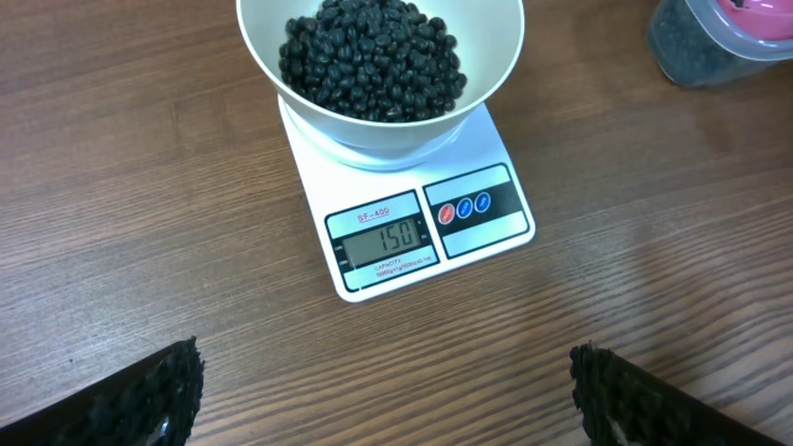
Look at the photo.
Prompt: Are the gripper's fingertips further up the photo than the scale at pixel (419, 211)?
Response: no

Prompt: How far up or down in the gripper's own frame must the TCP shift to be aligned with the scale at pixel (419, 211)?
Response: 1.8 inches down

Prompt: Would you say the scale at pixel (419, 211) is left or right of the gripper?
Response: right

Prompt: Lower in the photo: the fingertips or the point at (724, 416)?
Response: the point at (724, 416)

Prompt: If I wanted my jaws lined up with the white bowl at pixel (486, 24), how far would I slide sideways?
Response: 2.4 inches right

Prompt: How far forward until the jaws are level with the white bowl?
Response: around 9.3 inches

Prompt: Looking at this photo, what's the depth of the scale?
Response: around 11.2 inches

